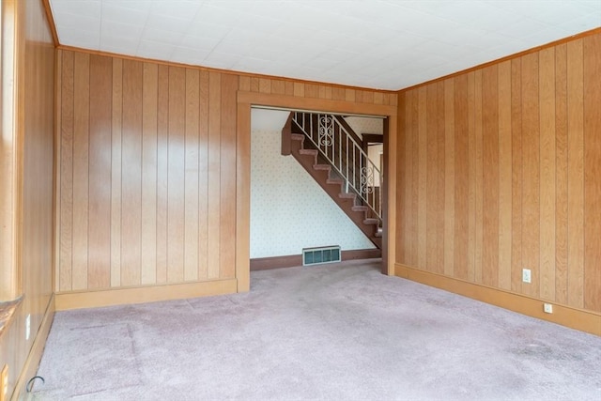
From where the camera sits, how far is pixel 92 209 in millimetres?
3725

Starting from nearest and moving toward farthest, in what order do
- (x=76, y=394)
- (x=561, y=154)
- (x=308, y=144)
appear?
(x=76, y=394) → (x=561, y=154) → (x=308, y=144)

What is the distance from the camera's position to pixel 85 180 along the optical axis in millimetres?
3695

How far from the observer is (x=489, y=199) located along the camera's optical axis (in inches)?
156

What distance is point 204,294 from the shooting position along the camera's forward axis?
165 inches

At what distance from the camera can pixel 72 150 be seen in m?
3.64

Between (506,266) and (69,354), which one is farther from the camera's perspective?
(506,266)

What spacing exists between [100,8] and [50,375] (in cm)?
247

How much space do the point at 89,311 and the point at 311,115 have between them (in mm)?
4224

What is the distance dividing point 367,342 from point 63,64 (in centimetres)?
361

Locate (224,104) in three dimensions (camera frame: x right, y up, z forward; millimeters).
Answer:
(-826, 1046, 4277)

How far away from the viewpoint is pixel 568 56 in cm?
326

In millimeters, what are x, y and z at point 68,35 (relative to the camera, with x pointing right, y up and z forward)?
(-1967, 1399, 3314)

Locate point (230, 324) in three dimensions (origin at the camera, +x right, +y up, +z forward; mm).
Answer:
(-585, -1037, 3277)

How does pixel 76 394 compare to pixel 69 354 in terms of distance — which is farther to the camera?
pixel 69 354

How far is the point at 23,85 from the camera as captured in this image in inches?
73.4

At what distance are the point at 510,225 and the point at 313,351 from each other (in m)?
2.33

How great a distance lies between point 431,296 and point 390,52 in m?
2.54

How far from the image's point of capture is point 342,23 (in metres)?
3.01

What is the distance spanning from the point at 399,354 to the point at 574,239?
1.82 meters

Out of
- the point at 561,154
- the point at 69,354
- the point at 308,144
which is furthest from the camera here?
the point at 308,144

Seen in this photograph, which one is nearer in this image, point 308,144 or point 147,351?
point 147,351

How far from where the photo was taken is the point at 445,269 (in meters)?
4.48
